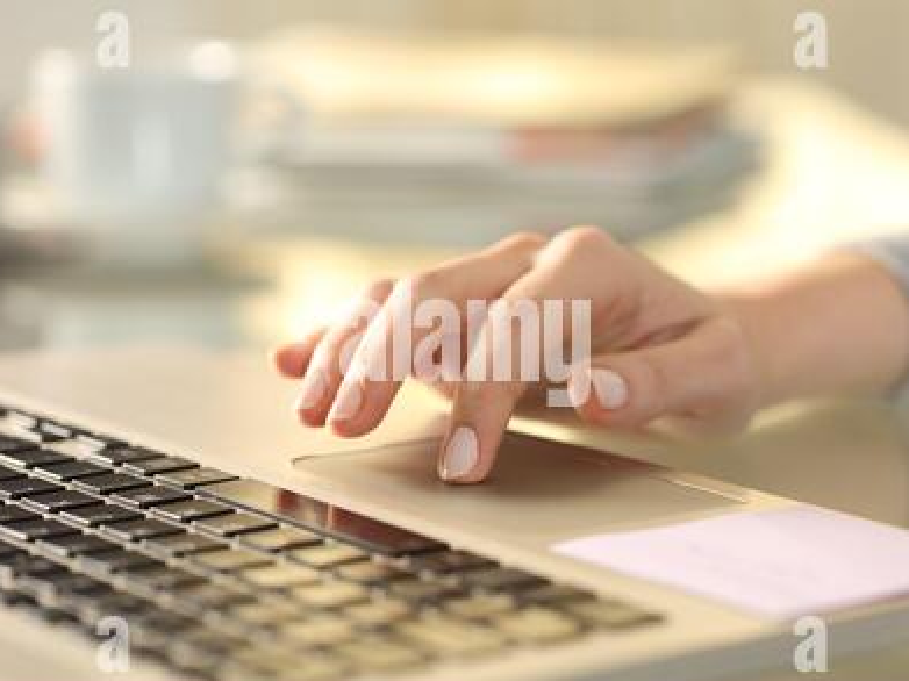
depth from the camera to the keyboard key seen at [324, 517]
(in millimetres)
864 millimeters
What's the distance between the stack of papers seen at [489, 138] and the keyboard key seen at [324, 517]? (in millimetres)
829 millimeters
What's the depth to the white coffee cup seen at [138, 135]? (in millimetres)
1586 millimeters
